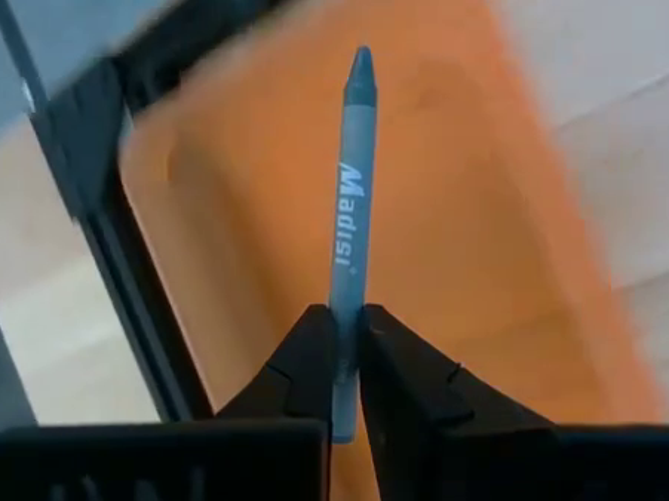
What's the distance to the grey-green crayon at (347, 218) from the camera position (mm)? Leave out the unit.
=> 101
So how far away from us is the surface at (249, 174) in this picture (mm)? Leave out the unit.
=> 210
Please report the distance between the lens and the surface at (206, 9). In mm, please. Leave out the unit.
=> 196
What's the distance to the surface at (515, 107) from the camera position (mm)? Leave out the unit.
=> 179
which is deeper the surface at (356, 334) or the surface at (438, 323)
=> surface at (438, 323)
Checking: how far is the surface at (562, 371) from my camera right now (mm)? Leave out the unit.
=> 182
